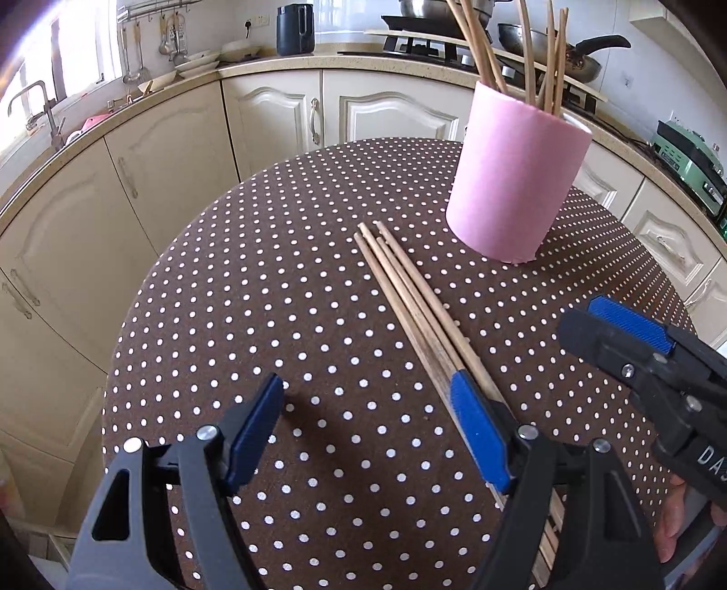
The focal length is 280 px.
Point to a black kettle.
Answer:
[296, 30]

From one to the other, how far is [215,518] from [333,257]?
0.155 metres

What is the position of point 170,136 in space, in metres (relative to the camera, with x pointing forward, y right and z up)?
(0.560, -0.577, 0.492)

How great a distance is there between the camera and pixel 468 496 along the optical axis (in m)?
0.096

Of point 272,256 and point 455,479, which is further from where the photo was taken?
point 272,256

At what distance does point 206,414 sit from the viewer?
112 mm

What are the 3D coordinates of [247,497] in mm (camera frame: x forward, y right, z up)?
(92, -51, -84)

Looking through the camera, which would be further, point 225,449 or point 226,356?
point 226,356

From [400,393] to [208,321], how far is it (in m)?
0.113

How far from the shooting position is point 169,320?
0.141 metres

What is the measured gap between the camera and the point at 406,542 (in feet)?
0.275

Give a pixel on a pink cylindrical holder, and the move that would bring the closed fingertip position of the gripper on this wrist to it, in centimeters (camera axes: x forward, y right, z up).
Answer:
(513, 181), offset (0.4, 8.5, 10.5)

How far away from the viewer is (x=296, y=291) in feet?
0.518

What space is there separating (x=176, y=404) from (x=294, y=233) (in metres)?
0.134

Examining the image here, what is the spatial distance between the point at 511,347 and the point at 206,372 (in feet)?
0.543

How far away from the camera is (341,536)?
85 mm

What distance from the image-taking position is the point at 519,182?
0.132 meters

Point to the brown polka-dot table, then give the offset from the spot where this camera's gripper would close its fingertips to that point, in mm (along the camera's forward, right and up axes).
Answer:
(255, 309), offset (19, -62, 32)

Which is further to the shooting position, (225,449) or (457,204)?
(457,204)

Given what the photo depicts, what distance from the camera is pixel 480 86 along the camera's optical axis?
115 millimetres
